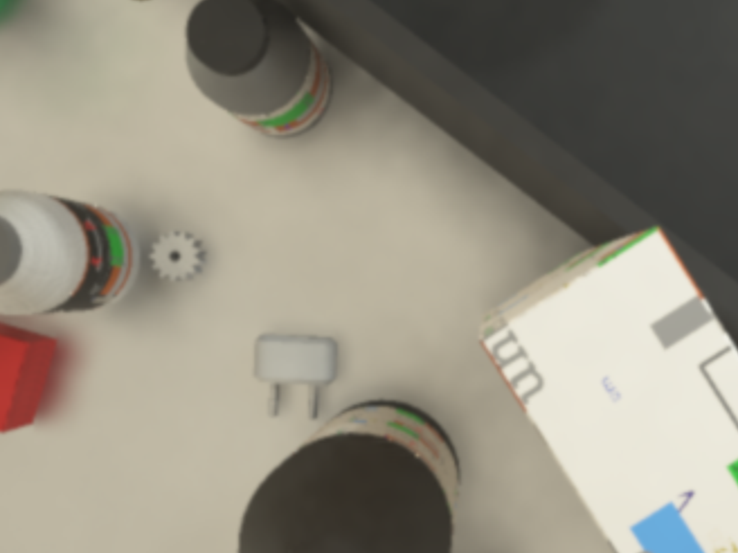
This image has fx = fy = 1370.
camera to the bottle at pixel <349, 540> distance pls
No need to be exact.

Approx. 43 centimeters

camera to the gear at pixel <185, 250> distance pls
No need to be exact.

Approx. 67 centimeters

camera to pixel <662, 212> distance pls
No need to be exact.

Approx. 66 centimeters

